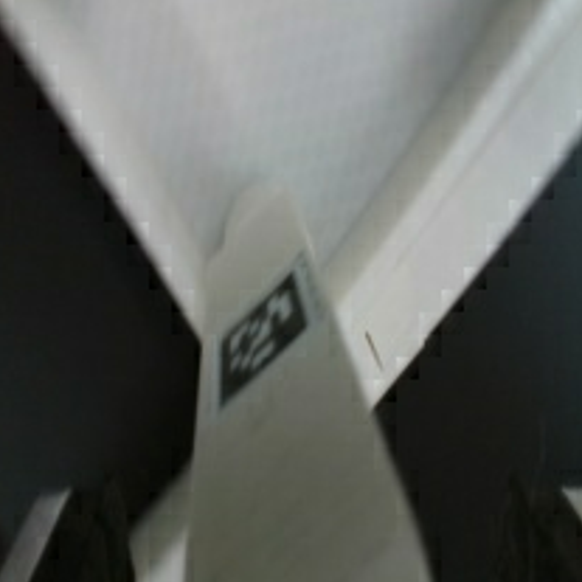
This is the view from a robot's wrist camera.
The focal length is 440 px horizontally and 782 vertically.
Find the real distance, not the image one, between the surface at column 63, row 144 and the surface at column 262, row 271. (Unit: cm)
About 9.0 cm
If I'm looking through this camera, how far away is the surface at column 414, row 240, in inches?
About 6.2 in
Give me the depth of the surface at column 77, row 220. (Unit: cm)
About 16.8 cm
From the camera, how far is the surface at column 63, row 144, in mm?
About 162 mm
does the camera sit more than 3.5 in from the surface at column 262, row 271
Yes
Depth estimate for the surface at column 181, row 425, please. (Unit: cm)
About 19.0 cm
